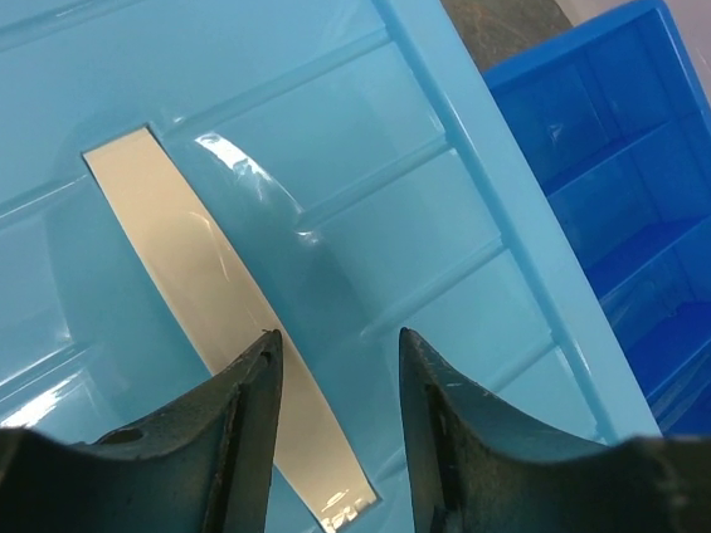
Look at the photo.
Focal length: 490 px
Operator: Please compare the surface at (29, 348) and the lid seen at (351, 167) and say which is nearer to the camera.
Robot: the surface at (29, 348)
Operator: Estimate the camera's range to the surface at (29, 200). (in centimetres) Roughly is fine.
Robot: The camera is 13 cm from the surface at (29, 200).
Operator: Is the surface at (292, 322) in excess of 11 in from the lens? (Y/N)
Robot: N
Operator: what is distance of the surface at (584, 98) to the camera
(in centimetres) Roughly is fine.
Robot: Depth: 43 cm.
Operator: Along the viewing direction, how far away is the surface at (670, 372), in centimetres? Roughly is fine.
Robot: It's 37 cm away.
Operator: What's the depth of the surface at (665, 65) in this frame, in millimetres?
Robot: Close to 375 mm.
